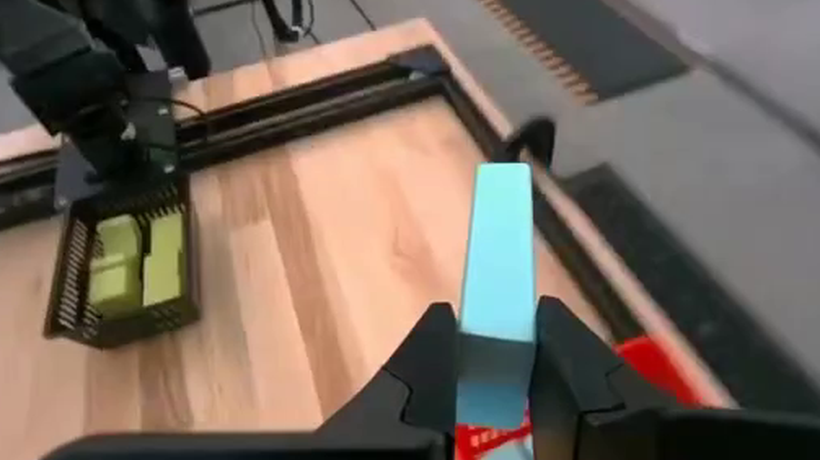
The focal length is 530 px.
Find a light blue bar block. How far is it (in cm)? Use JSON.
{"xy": [498, 309], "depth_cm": 9.8}
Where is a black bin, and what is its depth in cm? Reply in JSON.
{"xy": [77, 323], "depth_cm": 41.1}
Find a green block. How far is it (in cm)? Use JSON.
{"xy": [116, 230], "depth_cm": 49.0}
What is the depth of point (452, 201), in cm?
51.8
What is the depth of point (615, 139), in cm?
184.8
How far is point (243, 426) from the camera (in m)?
0.391
